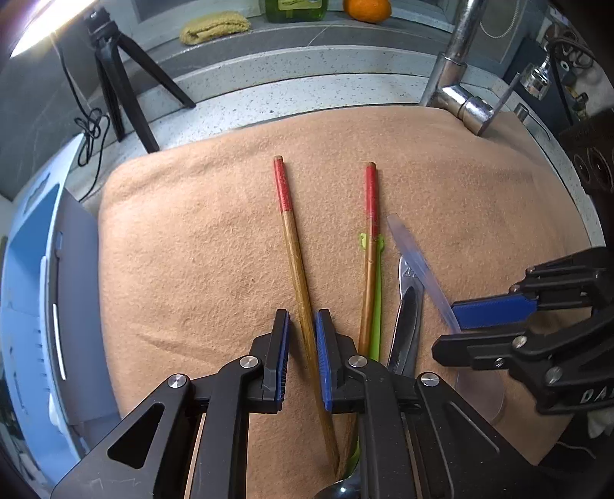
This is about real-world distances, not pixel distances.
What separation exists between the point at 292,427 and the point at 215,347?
0.060m

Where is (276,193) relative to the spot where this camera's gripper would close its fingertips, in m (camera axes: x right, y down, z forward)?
(-0.017, -0.074, 0.014)

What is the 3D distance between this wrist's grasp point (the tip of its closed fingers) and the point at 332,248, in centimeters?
4.2

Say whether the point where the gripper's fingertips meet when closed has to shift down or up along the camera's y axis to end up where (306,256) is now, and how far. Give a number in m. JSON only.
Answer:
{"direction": "up", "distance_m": 0.034}

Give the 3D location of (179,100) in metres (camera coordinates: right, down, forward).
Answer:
(-0.157, -0.197, 0.223)

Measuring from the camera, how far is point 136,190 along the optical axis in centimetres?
14.6

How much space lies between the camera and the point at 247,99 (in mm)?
243

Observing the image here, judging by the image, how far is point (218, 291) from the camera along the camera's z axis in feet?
0.407

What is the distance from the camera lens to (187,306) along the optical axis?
0.395ft

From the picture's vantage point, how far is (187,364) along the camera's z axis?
0.109m

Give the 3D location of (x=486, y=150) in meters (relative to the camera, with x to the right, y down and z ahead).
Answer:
(0.183, -0.105, 0.165)

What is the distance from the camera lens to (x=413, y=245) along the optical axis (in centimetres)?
13.3

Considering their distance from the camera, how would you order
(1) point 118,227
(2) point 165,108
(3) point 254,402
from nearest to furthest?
(3) point 254,402
(1) point 118,227
(2) point 165,108

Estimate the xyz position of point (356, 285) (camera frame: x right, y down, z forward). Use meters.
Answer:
(0.029, 0.016, 0.126)

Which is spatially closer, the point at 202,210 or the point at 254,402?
the point at 254,402

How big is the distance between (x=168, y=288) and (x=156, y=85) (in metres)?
0.266

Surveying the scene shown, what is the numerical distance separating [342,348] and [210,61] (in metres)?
0.326

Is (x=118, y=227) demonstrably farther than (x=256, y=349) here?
Yes

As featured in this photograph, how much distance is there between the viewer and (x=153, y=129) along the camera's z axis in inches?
9.10

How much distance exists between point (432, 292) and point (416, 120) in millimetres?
154

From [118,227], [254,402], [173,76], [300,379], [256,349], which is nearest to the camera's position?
[254,402]

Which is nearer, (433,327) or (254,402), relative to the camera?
(254,402)

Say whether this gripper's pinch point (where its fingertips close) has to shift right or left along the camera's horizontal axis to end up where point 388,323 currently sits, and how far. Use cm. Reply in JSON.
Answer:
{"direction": "right", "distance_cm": 4.7}

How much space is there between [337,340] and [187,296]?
0.282 ft

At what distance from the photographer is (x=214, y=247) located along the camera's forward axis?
13.2cm

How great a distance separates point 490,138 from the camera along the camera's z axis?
17.2 centimetres

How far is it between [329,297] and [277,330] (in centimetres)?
3.7
